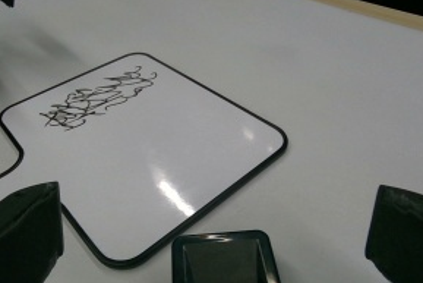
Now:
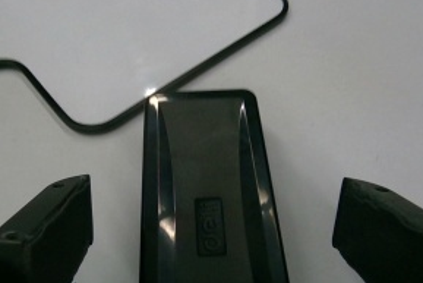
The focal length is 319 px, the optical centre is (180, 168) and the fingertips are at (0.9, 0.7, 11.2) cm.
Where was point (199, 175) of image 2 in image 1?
out of view
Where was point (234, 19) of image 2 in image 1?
[242, 154]
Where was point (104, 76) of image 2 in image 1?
[132, 212]
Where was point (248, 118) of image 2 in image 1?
[263, 257]
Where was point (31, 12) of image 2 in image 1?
[69, 154]
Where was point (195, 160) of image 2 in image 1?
out of view
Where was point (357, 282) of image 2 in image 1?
out of view
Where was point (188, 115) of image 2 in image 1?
[210, 257]
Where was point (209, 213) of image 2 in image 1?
out of view
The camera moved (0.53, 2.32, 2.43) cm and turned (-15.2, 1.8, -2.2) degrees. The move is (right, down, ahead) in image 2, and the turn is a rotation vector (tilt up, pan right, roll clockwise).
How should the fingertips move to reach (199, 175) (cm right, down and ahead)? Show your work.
Same point in image 1: out of view, so can't triangulate
Depth by eye ~ 11.9 cm
Right of the camera = (x - centre x) * depth / focal length = (199 - 180) * 11.9 / 319 = 0.7 cm
Down from the camera = (y - centre y) * depth / focal length = (175 - 168) * 11.9 / 319 = 0.3 cm
Offset = (right, down, depth) - fingertips = (0.7, 0.3, 11.9) - (0.9, 0.7, 11.2) = (-0.2, -0.4, 0.7) cm
Between the fingers? maybe
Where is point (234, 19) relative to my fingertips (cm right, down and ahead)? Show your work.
Same point in image 1: (242, 154)
Lens distortion: small
Without the rotation = (242, 154) rotated by (15.2, -1.8, 2.2) degrees = (236, 69)
Parallax in y = 69 - 19 = 50 px
Pixels from centre = 69 - 168 = -99 px
Depth = (focal length * move down - pixels from centre * move ahead) / parallax = (319 * 2.32 - (-99) * 2.43) / 50 = (740.08 - (-240.57)) / 50 = 980.65 / 50 = 19.6 cm
Right of the camera = (x - centre x) * depth / focal length = (234 - 180) * 19.6 / 319 = 3.3 cm
Down from the camera = (y - centre y) * depth / focal length = (19 - 168) * 19.6 / 319 = -9.2 cm
Offset = (right, down, depth) - fingertips = (3.3, -9.2, 19.6) - (0.9, 0.7, 11.2) = (2.4, -9.9, 8.4) cm
Between the fingers? no
